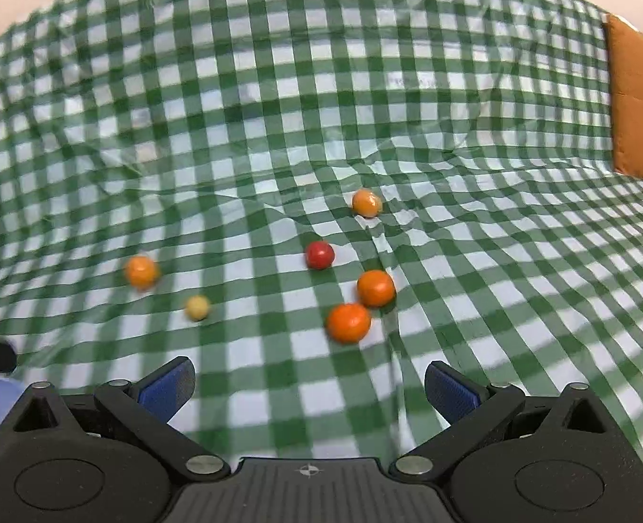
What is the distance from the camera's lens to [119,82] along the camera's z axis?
44.4cm

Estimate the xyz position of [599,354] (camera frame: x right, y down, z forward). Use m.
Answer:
(0.271, 0.086, 0.258)

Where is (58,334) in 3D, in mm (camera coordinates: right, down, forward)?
(-296, 79, 313)

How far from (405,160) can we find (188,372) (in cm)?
50.6

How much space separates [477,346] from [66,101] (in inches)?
26.53

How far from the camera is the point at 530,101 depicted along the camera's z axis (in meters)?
0.557

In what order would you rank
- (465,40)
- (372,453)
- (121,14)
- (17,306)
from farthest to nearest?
(465,40)
(121,14)
(17,306)
(372,453)

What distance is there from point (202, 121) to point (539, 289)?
51.9 centimetres

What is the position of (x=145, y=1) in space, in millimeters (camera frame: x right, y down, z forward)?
(-271, -415, 396)

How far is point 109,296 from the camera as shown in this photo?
36.1 cm

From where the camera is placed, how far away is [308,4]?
45.2 cm

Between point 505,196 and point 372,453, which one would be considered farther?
point 505,196

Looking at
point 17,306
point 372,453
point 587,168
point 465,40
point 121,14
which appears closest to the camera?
point 372,453

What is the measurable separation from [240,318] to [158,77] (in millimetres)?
403

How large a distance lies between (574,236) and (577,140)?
356mm

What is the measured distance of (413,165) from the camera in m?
0.542

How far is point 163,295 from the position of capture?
0.361m

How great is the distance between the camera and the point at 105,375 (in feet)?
0.912

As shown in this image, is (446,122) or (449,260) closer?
(449,260)

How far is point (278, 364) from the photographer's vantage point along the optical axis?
0.956 ft

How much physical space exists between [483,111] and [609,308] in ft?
1.342

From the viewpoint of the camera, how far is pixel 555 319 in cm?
30.3

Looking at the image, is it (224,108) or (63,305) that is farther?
(224,108)
